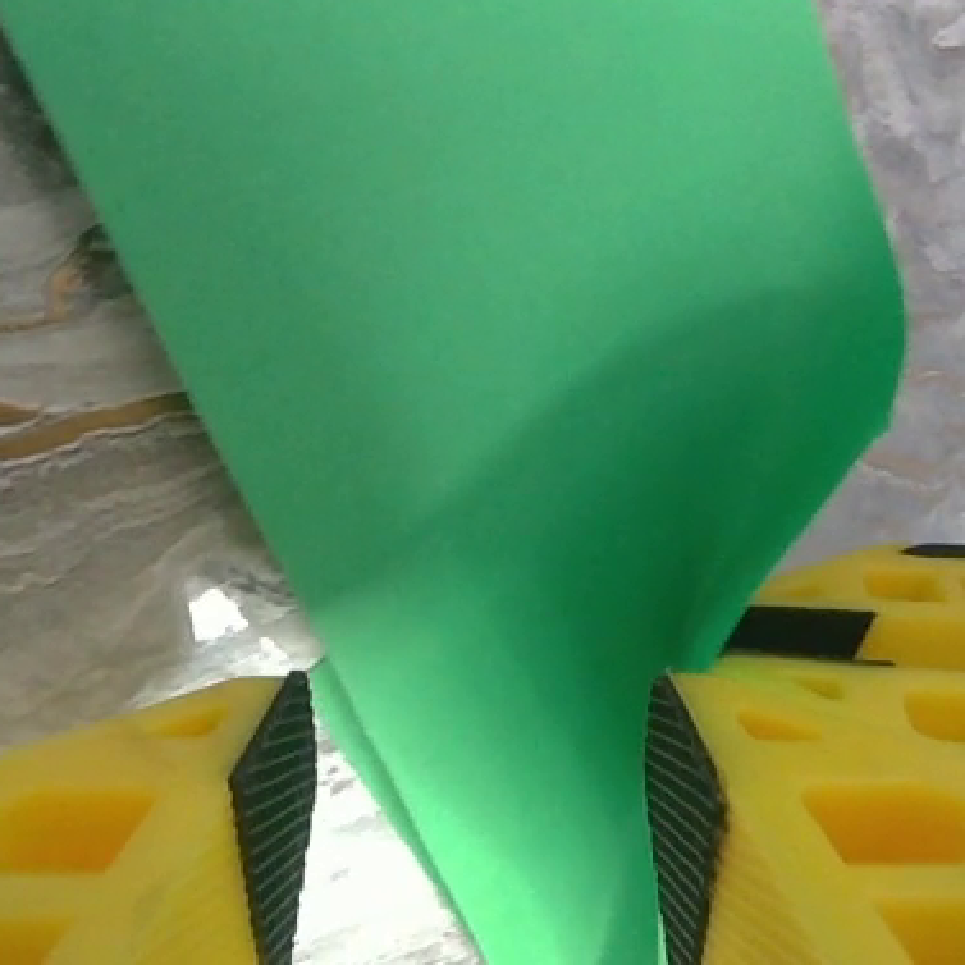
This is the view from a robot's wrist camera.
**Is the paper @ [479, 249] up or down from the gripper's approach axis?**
up

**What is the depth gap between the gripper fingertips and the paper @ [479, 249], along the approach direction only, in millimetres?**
24 mm

